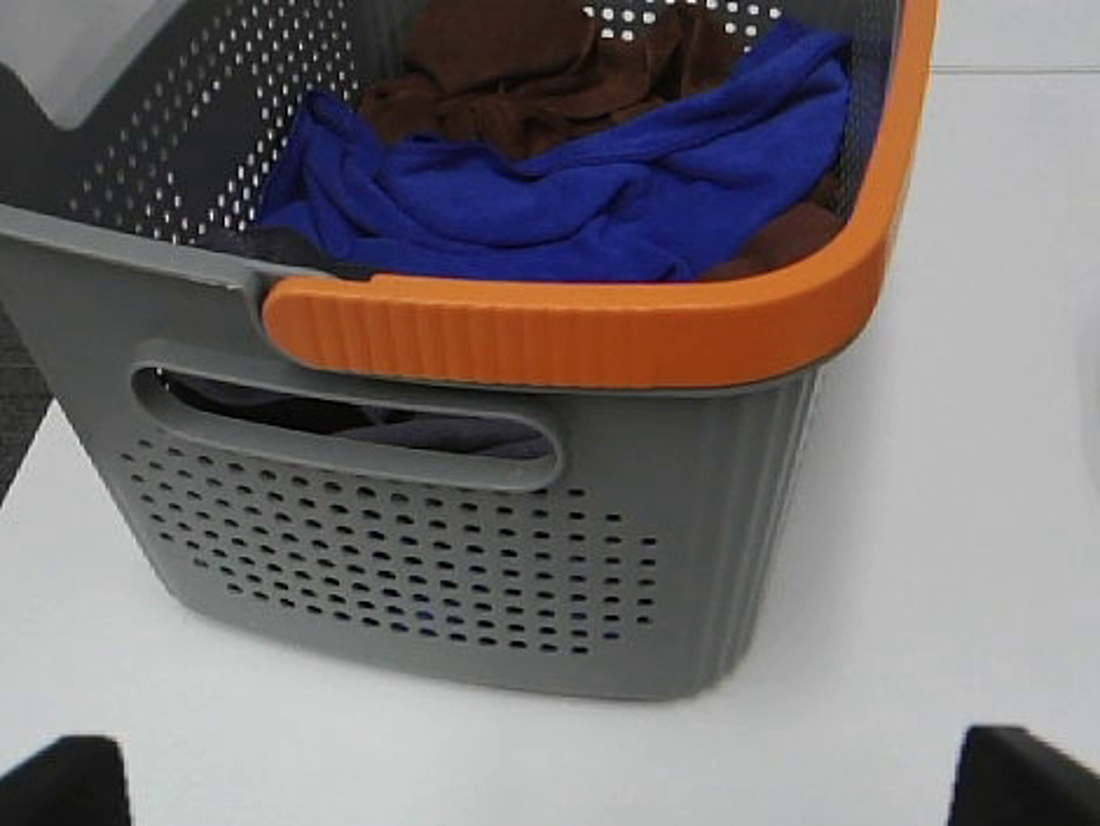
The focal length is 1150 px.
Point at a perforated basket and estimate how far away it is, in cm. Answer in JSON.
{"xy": [593, 567], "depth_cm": 34.0}
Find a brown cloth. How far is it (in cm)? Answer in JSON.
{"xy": [520, 76], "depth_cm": 56.6}
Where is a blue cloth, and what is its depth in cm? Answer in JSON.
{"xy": [661, 197], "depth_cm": 51.6}
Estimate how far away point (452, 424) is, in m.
0.339
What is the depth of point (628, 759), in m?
0.396
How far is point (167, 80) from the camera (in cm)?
43.1
